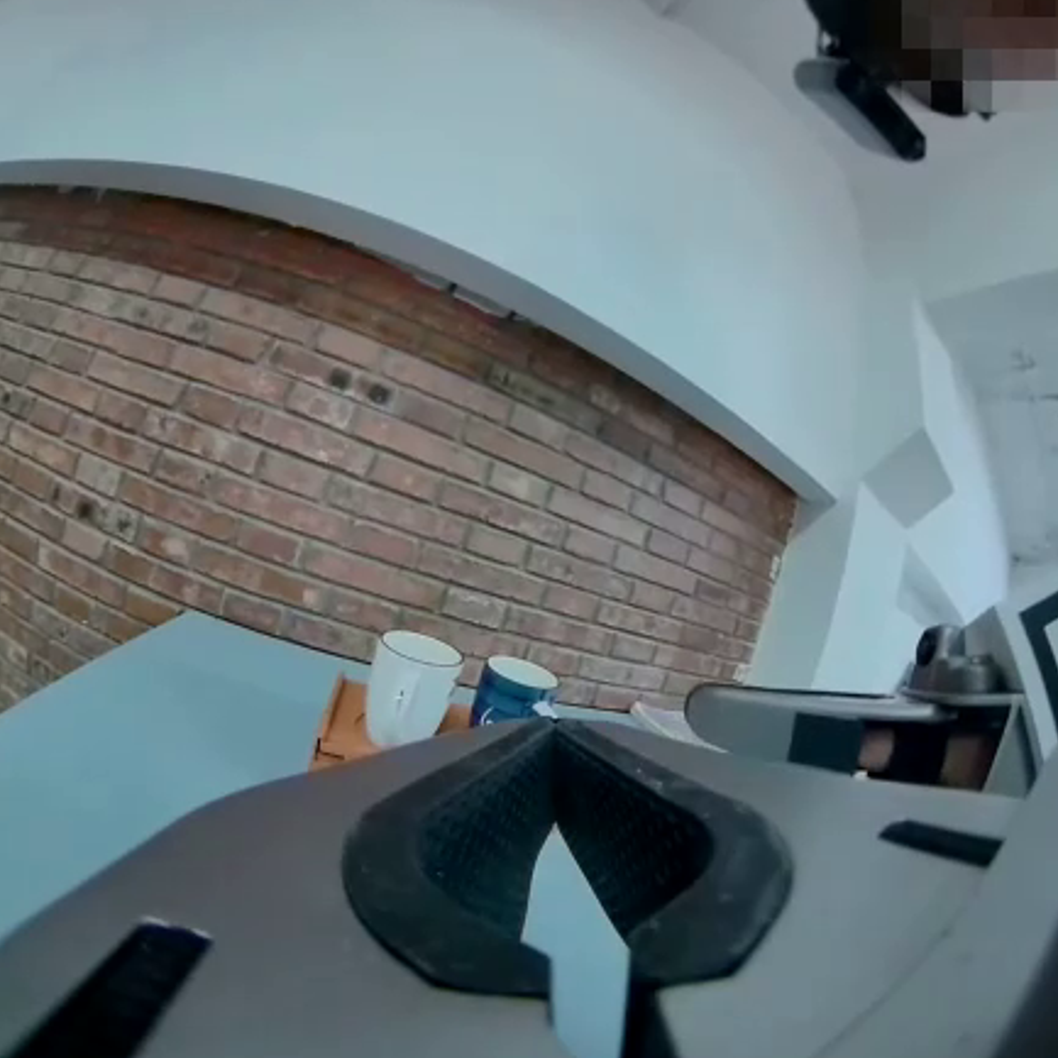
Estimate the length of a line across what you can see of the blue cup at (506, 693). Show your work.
Actual size ~ 6.8 cm
Edges: (477, 688), (552, 701)
Size in pixels = sqrt((552 - 477)**2 + (701 - 688)**2) = 76 px
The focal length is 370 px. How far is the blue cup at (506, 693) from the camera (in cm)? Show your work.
Distance = focal length * actual size / size in pixels = 370 * 6.8 / 76 = 33.1 cm
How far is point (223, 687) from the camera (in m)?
0.338
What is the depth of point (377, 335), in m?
0.546
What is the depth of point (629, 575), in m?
0.747
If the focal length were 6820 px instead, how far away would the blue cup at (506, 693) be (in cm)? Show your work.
Distance = focal length * actual size / size in pixels = 6820 * 6.8 / 76 = 610.2 cm
